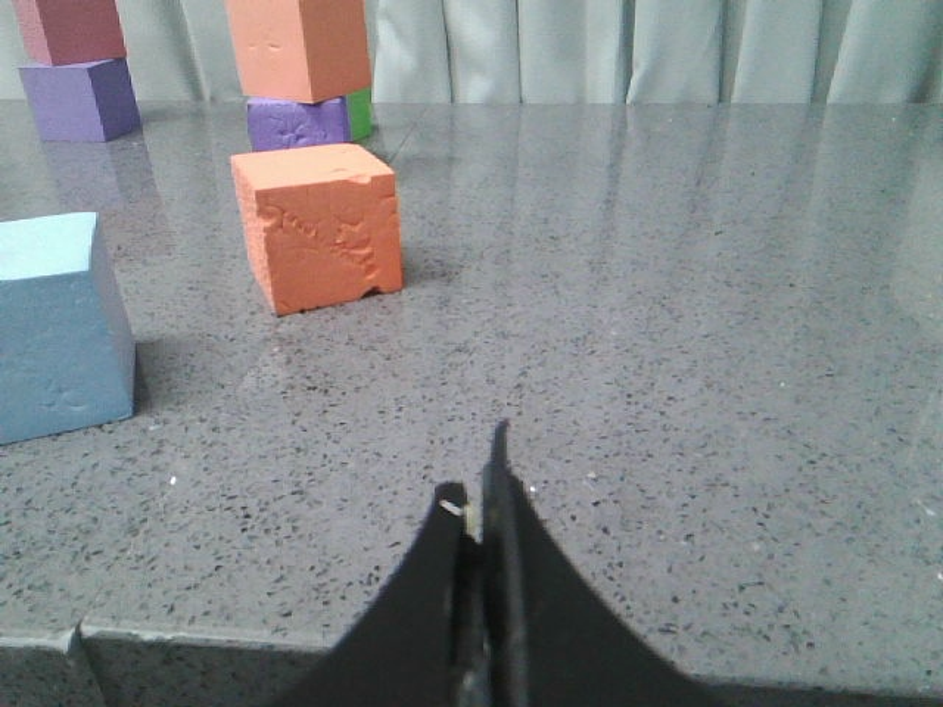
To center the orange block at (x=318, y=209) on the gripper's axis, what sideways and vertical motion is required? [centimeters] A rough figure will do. left: 7 and up: 1
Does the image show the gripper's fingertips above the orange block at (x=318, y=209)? no
